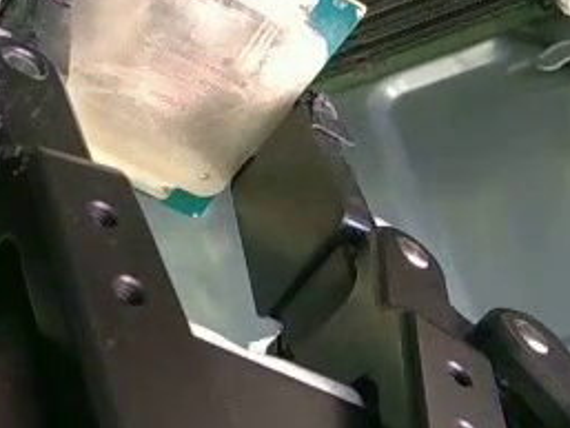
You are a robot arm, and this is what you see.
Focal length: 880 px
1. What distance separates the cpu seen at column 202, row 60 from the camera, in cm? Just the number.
14.3
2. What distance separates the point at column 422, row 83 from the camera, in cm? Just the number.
33.1
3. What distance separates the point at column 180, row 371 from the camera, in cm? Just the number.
7.4
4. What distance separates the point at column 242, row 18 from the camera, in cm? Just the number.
13.9
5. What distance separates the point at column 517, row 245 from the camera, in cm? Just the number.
26.7
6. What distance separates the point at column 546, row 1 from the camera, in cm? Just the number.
31.7
